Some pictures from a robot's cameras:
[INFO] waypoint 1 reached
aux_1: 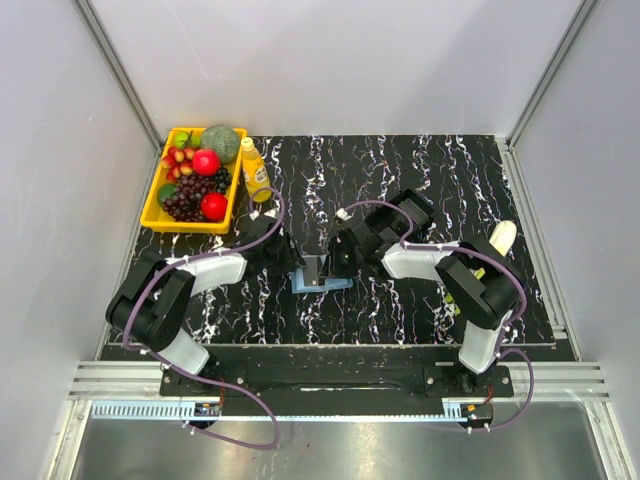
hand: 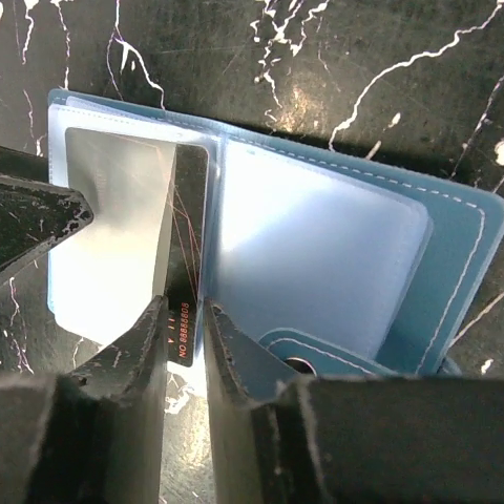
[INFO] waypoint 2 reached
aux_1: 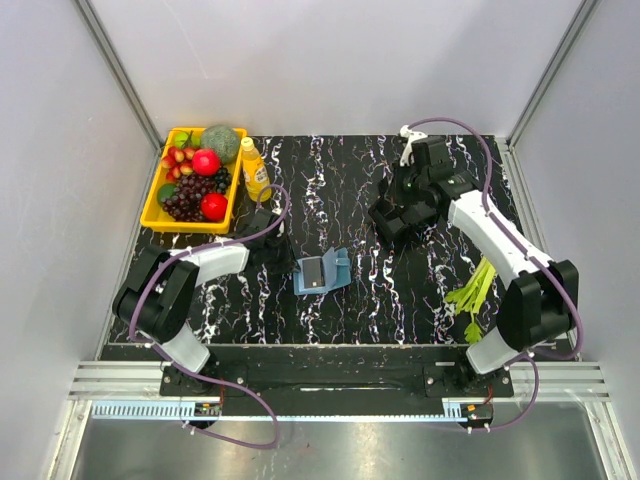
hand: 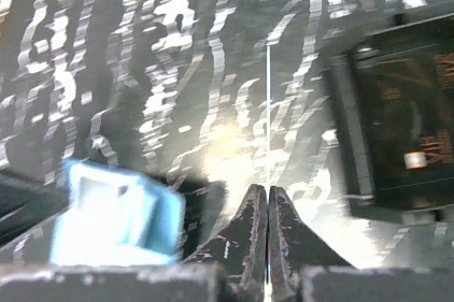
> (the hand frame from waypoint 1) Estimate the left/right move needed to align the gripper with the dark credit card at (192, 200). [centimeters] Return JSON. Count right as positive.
{"right_cm": 0.2}
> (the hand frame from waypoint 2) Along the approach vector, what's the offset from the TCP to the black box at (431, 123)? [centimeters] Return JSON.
{"answer_cm": 12.5}
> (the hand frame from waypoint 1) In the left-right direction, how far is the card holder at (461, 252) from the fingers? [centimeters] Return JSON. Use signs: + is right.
{"right_cm": 6.8}
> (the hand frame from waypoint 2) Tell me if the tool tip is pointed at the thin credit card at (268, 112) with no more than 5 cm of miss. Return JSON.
{"answer": false}
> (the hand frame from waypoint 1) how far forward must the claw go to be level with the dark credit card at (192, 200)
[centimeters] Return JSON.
{"answer_cm": 1.7}
